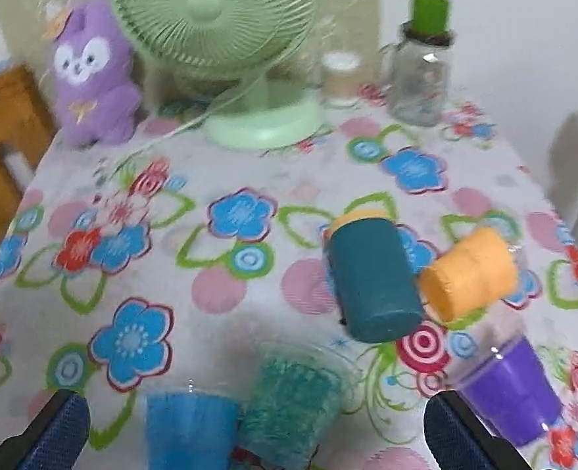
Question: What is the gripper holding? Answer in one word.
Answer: Nothing

Question: Given point <577, 362> and point <535, 58>, return the one farther from the camera.
Answer: point <535, 58>

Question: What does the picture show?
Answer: Several colorful cups lie and stand on a floral-patterned tabletop, with a green fan and a purple plush toy behind them.

Question: If I'm looking through this camera, how far away is the blue cup at <187, 444>? No need to be exact. Spell it out.
Answer: twenty-three centimetres

Question: What depth would a depth sensor at the camera report for point <294, 121>? No need to be exact. Spell it out.
Answer: fifty-three centimetres

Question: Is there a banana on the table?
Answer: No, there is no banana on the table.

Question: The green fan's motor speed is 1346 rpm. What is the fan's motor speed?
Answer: 1346 rpm

